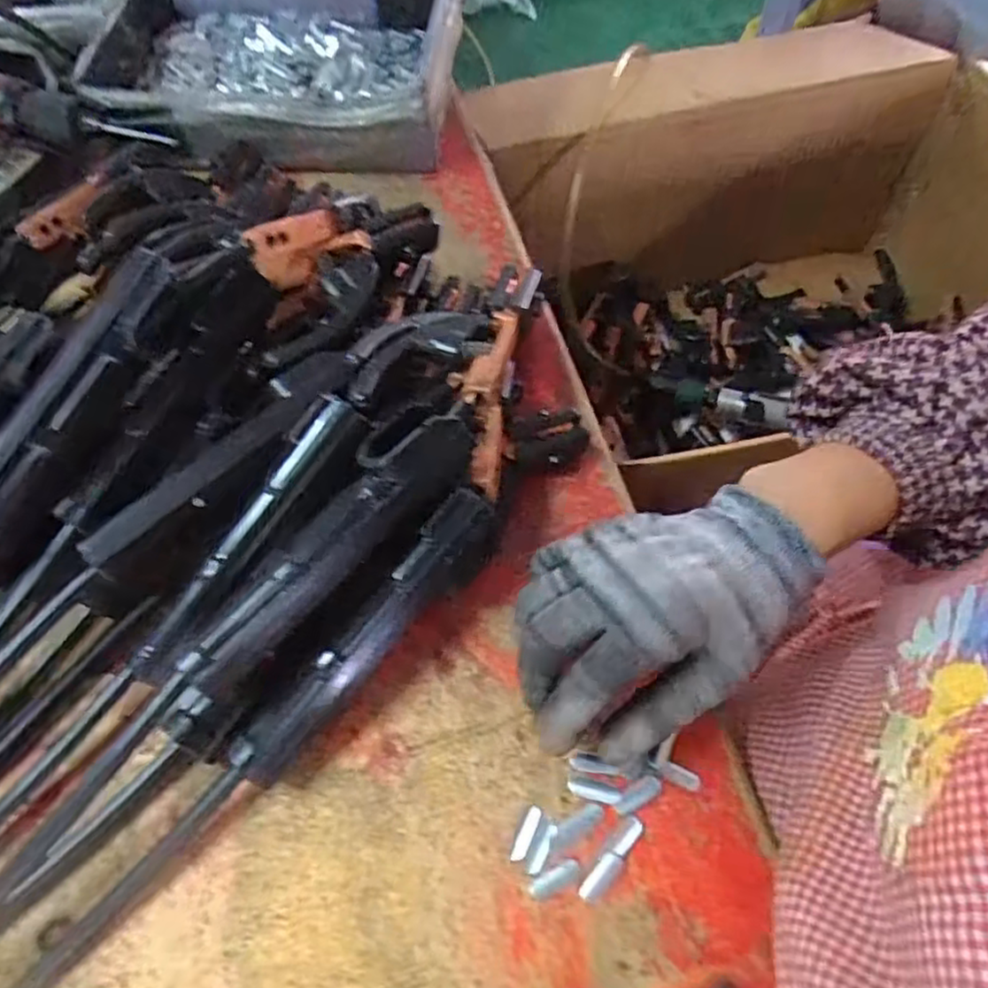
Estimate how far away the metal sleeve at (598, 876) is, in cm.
29.3
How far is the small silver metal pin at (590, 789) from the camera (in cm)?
31.1
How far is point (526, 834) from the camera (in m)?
0.30
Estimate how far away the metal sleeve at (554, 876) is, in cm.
29.3
